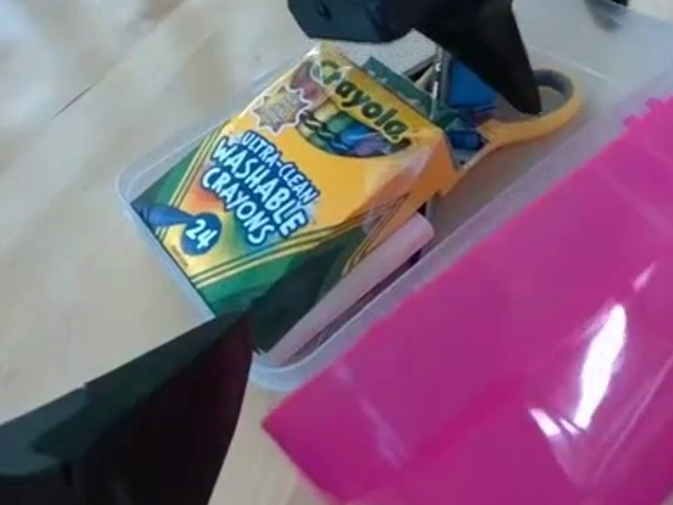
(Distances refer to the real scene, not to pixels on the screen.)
1. Straight-line distance, the spot at [34, 247] to the spot at [201, 102]?
0.115 metres
2. How far is the spot at [70, 186] away from the spot at [488, 77]?
0.218 metres
3. depth of the spot at [70, 186]
0.309 metres
